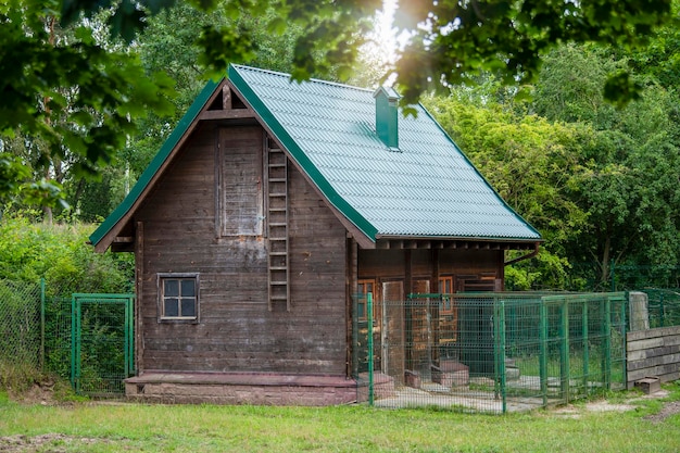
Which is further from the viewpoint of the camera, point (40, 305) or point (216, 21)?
point (216, 21)

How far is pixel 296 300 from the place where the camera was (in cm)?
2125

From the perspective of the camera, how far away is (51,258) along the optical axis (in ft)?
84.9

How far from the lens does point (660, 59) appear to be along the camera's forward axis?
4750 cm

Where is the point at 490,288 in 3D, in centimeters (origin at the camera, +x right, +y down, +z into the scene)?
(353, 145, 2589)

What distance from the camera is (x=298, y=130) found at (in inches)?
855

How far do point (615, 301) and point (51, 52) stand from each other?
1646 centimetres

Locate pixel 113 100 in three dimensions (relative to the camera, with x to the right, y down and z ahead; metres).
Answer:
(-1.75, -0.98, 8.54)

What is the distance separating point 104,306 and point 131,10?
55.8 ft

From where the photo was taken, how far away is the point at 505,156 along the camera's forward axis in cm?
3294

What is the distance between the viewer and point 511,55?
10.3 metres

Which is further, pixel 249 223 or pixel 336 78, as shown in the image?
pixel 336 78

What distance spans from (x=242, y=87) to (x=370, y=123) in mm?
4557

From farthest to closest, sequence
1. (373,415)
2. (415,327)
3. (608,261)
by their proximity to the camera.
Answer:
(608,261), (415,327), (373,415)

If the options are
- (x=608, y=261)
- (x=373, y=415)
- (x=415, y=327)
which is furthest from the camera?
(x=608, y=261)

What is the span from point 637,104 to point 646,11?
28.3m

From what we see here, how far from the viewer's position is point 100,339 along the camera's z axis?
23.3m

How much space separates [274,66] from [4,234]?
48.7 ft

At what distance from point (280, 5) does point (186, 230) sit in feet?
43.6

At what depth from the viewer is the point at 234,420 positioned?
1784cm

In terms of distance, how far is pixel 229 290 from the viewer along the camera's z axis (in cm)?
2197

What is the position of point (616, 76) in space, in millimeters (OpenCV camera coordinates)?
(2445, -1326, 9758)
